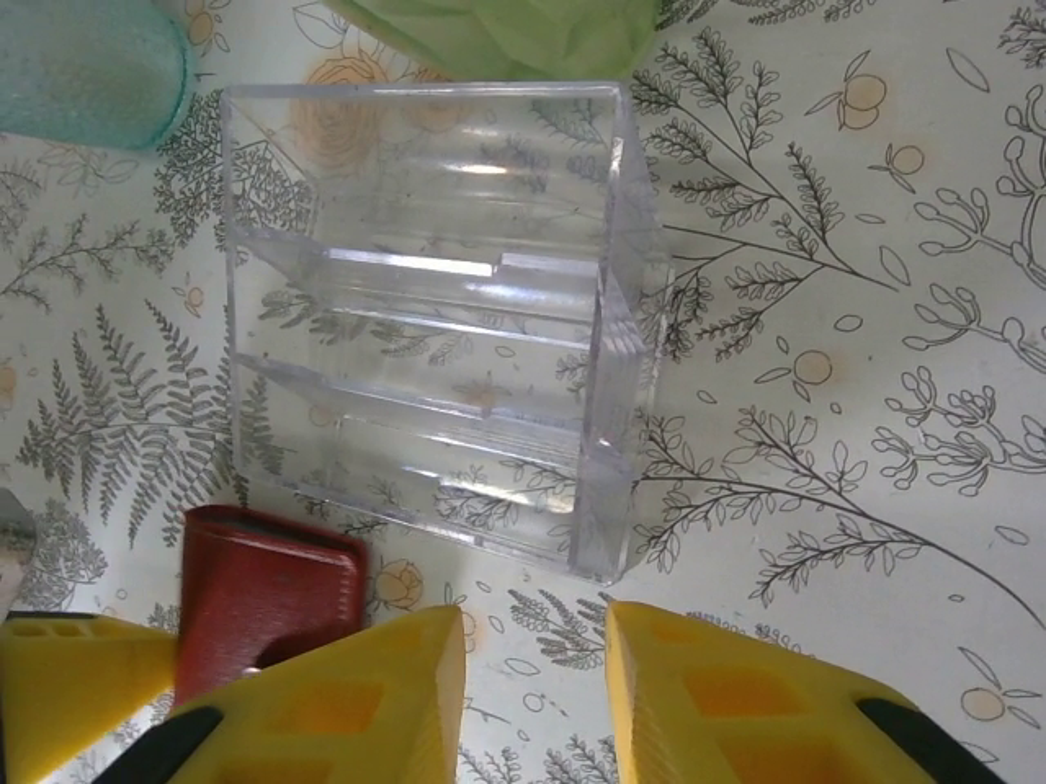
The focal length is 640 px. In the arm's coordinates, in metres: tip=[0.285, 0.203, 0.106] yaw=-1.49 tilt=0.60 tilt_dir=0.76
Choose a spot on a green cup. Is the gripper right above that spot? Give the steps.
Green cup: pixel (85, 69)
Going straight down, the gripper lands at: (663, 521)
Offset right in the picture ≈ -0.175 m
Offset up in the picture ≈ 0.146 m
Picture right, in the arm's axes = (cos(yaw), sin(yaw)) = (cos(-1.49), sin(-1.49)) = (0.081, -0.997)
Picture up, in the arm's axes = (-sin(yaw), cos(yaw)) = (0.997, 0.081)
Move = offset right * picture right + offset up * picture up = -0.175 * (0.081, -0.997) + 0.146 * (0.997, 0.081) = (0.131, 0.186) m
Target = tip + move = (0.285, 0.203) + (0.131, 0.186) = (0.416, 0.389) m
Length of the move = sqrt(0.131^2 + 0.186^2) = 0.228 m
Lined up (within 0.02 m)? 0.228 >= 0.02, so no
